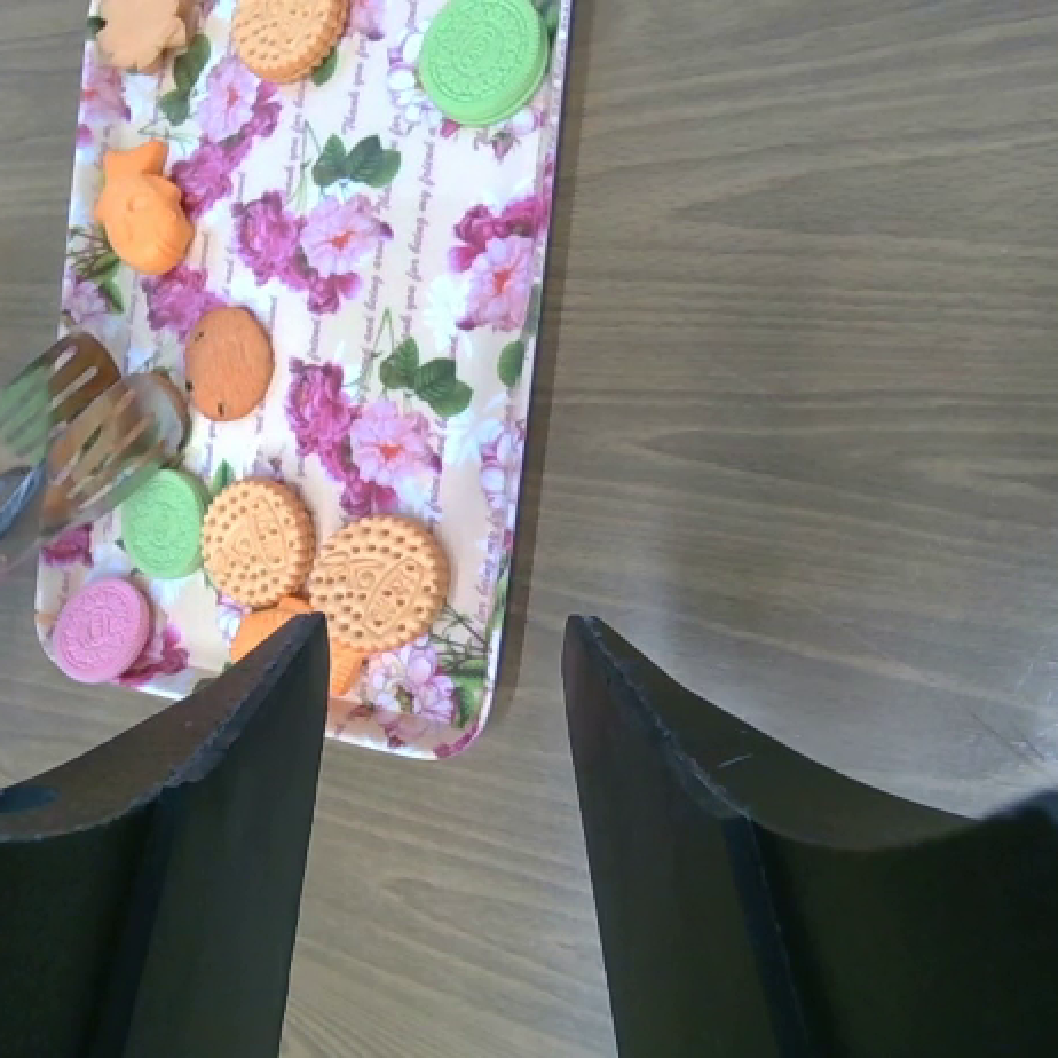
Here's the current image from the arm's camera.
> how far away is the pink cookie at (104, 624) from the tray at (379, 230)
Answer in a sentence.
The distance separating the tray at (379, 230) and the pink cookie at (104, 624) is roughly 18.9 cm.
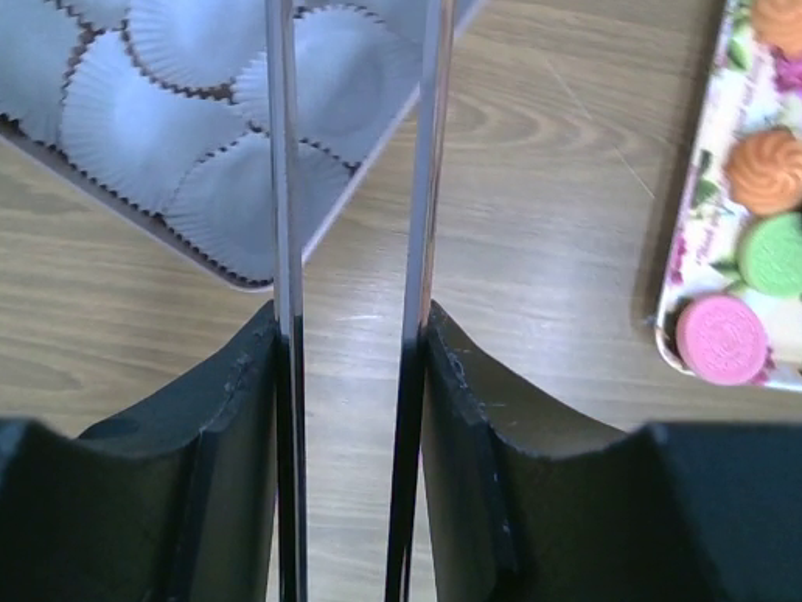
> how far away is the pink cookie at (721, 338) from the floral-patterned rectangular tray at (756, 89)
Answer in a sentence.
The distance separating the floral-patterned rectangular tray at (756, 89) and the pink cookie at (721, 338) is roughly 12.4 cm.
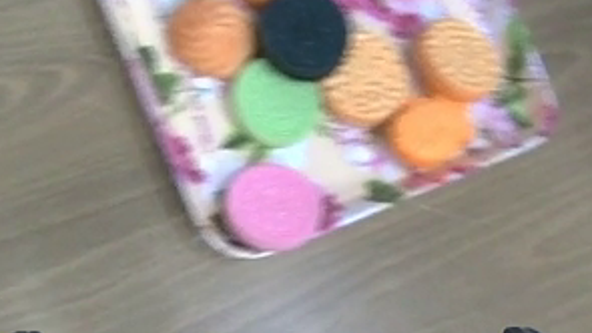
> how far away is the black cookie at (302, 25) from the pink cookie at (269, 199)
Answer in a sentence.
The distance separating the pink cookie at (269, 199) and the black cookie at (302, 25) is roughly 8.5 cm.
